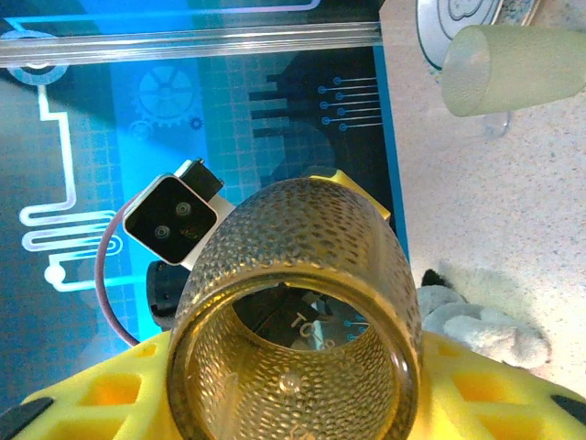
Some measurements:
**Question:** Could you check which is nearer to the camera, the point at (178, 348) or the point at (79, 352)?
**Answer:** the point at (178, 348)

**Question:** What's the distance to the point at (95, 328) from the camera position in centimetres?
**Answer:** roughly 76.2 cm

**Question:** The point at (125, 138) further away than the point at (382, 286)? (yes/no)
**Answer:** yes

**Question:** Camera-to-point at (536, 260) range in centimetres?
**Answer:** roughly 41.8 cm

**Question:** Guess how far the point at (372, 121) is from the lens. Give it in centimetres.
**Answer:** roughly 84.9 cm

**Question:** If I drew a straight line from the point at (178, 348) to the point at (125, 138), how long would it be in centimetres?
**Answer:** roughly 81.6 cm

